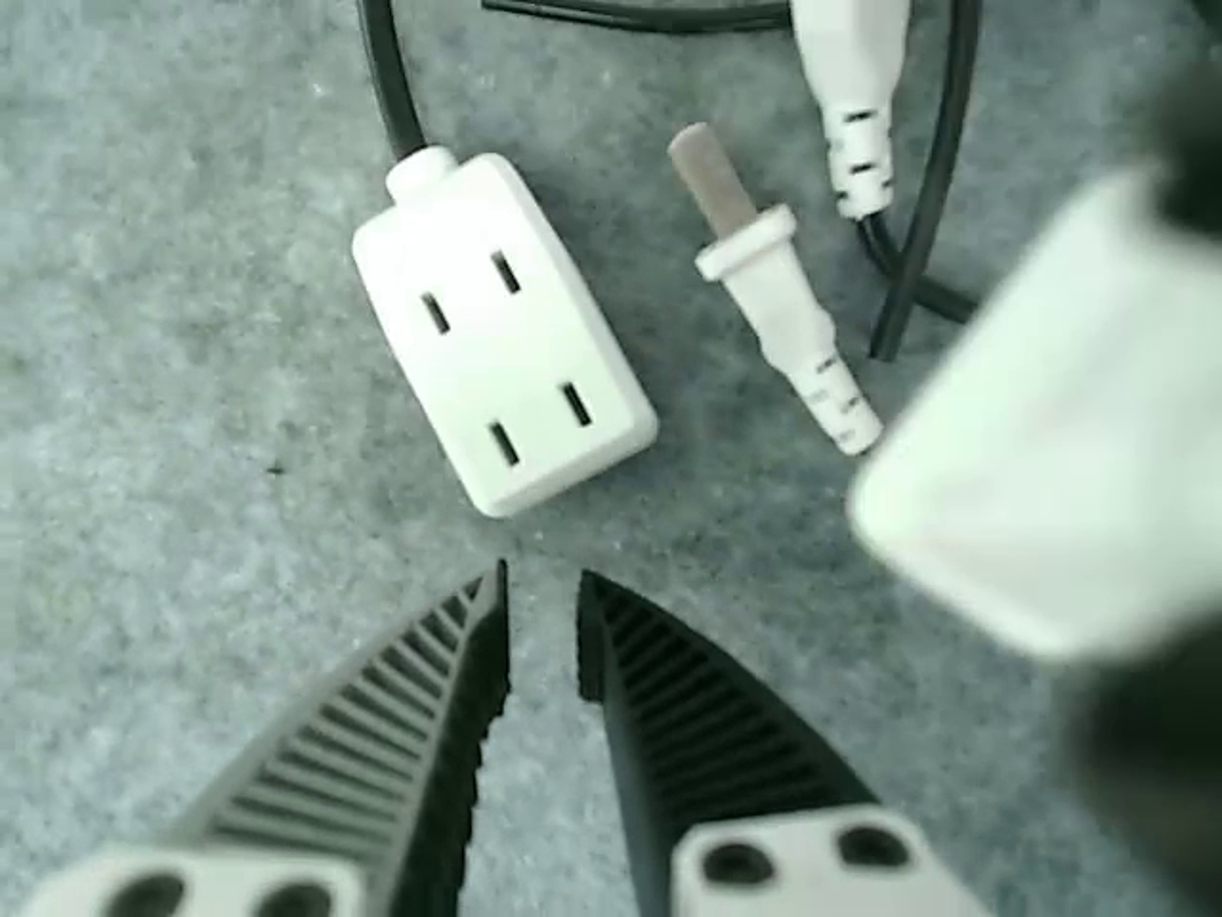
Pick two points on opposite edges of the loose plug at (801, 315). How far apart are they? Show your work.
True size ≈ 4.8 cm
Edge pixels: (671, 145), (873, 409)
Size in the image = √((873 - 671)² + (409 - 145)²) = 332 px
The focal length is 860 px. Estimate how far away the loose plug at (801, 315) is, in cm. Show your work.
Depth = focal length · true size / size in the image = 860 · 4.8 / 332 = 12.4 cm
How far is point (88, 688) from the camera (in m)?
0.153
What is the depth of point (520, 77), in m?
0.135
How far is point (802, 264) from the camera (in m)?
0.128
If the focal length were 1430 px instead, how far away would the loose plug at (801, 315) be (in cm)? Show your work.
Depth = focal length · true size / size in the image = 1430 · 4.8 / 332 = 20.7 cm
